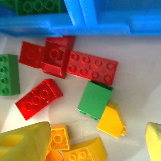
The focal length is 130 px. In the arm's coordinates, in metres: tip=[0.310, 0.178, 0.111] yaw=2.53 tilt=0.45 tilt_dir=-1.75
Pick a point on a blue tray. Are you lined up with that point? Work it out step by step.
Blue tray: pixel (141, 22)
Going straight down, the gripper lands at: (108, 106)
Error right in the picture ≈ 0.032 m
Error up in the picture ≈ 0.086 m
Picture right, in the arm's axes = (cos(yaw), sin(yaw)) = (cos(2.53), sin(2.53)) = (-0.819, 0.574)
Picture up, in the arm's axes = (-sin(yaw), cos(yaw)) = (-0.574, -0.819)
Move = error right * picture right + error up * picture up = 0.032 * (-0.819, 0.574) + 0.086 * (-0.574, -0.819) = (-0.076, -0.052) m
Target = tip + move = (0.310, 0.178) + (-0.076, -0.052) = (0.234, 0.126) m
Distance to move = sqrt((-0.076)^2 + (-0.052)^2) = 0.092 m
Lined up (within 0.02 m)? 0.092 >= 0.02, so no
